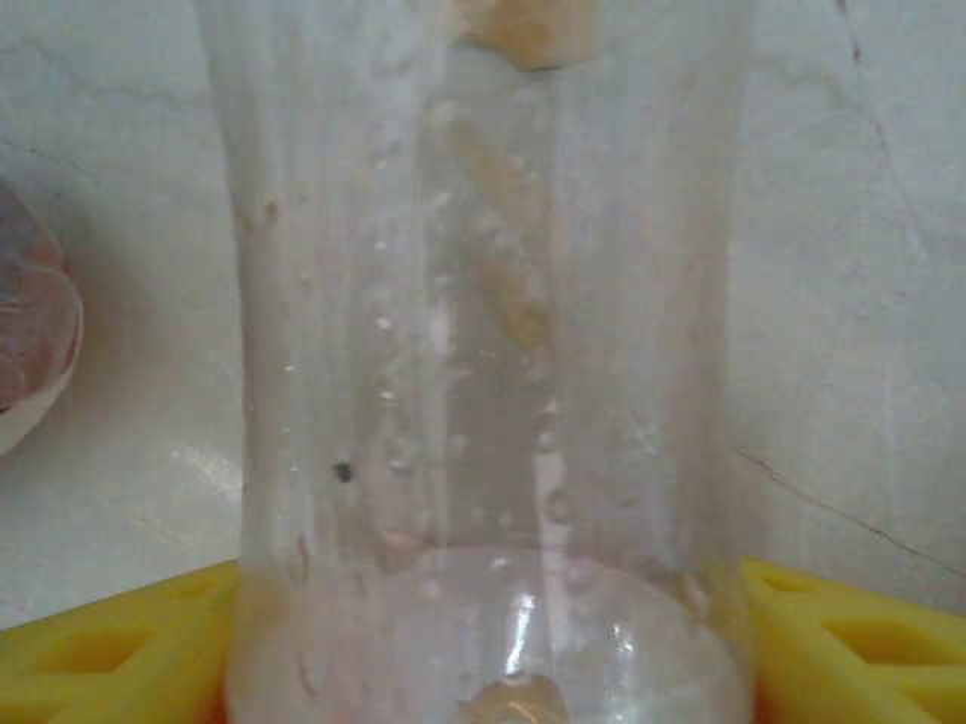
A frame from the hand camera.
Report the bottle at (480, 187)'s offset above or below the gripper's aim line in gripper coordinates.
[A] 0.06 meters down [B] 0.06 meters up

B

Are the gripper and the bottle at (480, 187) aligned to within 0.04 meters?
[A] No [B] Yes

A

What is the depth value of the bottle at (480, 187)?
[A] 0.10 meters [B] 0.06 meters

A

